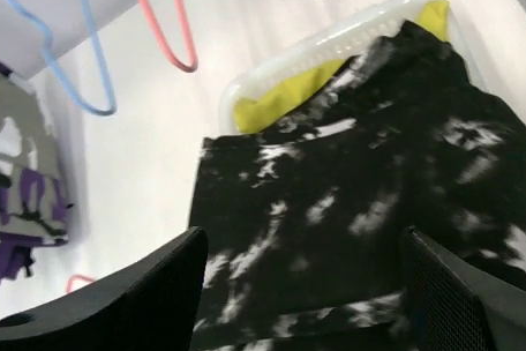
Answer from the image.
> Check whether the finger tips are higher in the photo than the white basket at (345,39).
no
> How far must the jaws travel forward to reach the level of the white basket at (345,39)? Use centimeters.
approximately 32.8 centimeters
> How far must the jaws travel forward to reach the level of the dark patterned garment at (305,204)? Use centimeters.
approximately 11.3 centimeters
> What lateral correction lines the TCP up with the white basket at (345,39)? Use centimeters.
4.0 centimeters right
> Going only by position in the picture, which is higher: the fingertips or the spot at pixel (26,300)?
the fingertips
